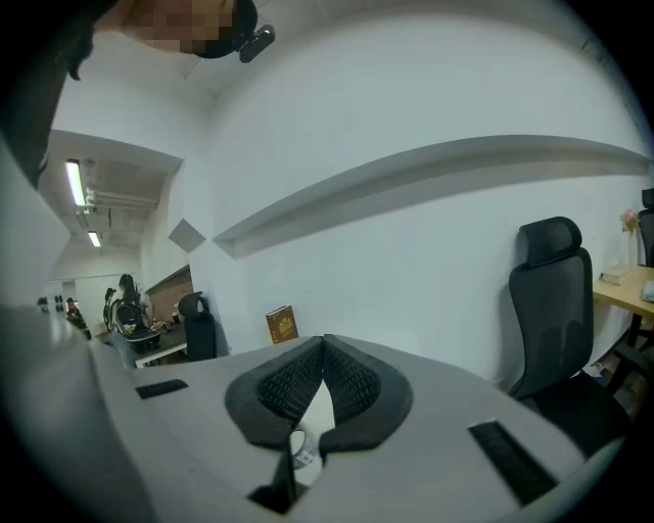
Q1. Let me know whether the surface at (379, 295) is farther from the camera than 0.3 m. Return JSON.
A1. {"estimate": true}

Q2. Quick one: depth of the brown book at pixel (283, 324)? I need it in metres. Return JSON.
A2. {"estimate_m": 0.720}

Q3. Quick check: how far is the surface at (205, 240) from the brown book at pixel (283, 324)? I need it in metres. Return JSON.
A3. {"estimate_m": 0.719}

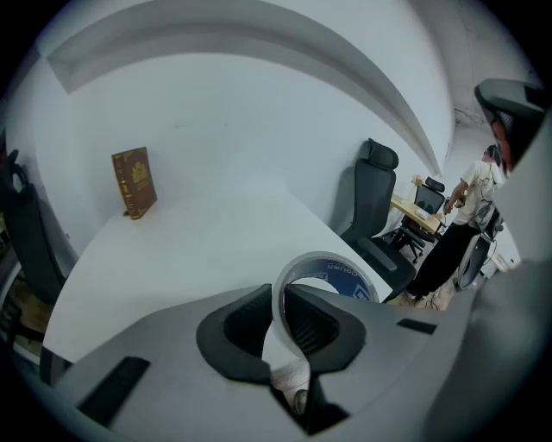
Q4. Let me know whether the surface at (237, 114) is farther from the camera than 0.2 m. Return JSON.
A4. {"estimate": true}

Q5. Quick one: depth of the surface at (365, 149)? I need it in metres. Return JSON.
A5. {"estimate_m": 0.698}

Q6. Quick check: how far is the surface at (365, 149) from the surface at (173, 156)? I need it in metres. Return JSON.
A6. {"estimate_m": 1.043}

